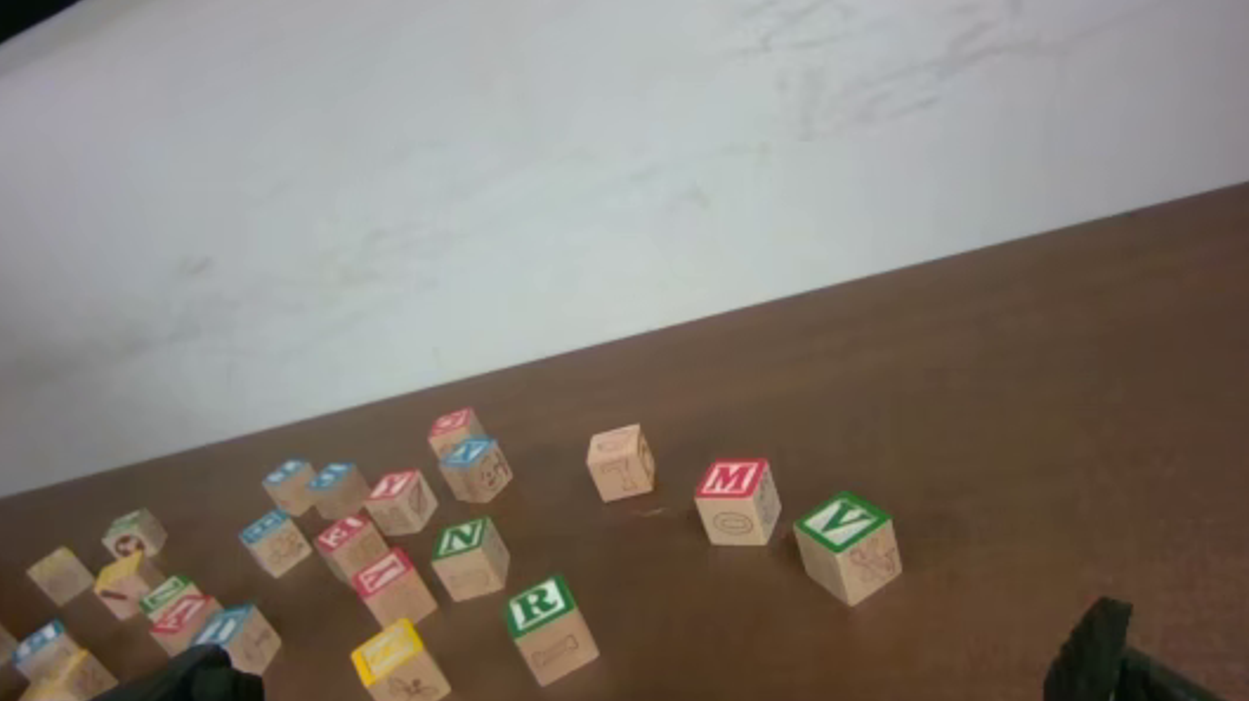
Operator: Teleop here, how wide is the cube at [733, 496] so I can set the jaws in meters? Tell me briefly.
Robot: That'd be about 0.039 m.
Operator: Can you tell me which is farther away, the block at [848, 548] or the cube at [733, 496]? Tell me briefly.
Robot: The cube is more distant.
